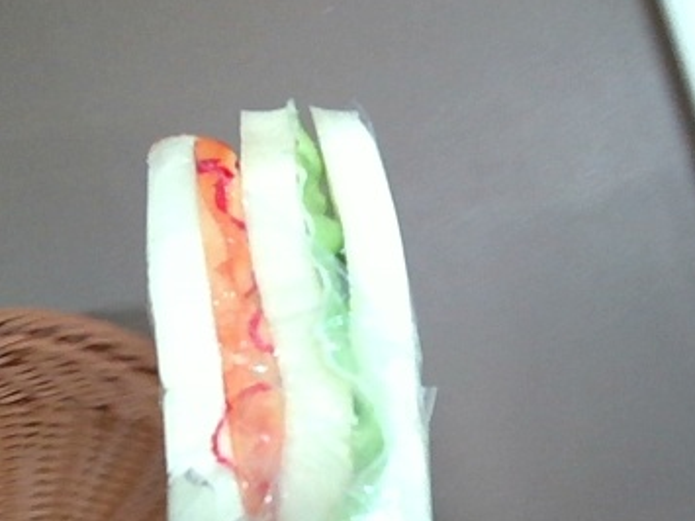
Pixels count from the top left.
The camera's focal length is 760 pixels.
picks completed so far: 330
If you stretched a string from the spot at pixel (220, 347) straight to the sandwich @ (288, 429), how long would it be?
About 20mm.
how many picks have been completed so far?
330 picks
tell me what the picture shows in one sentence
a white bread sandwich with orange and green fillings in clear wrap, next to a brown wicker basket against a plain grey surface.
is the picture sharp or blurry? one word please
blurry
Which one is more in the foreground, the sandwich @ (288, 429) or the spot at pixel (686, 130)?
The sandwich @ (288, 429) is closest.
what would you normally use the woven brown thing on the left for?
it's normally used for holding or carrying things.
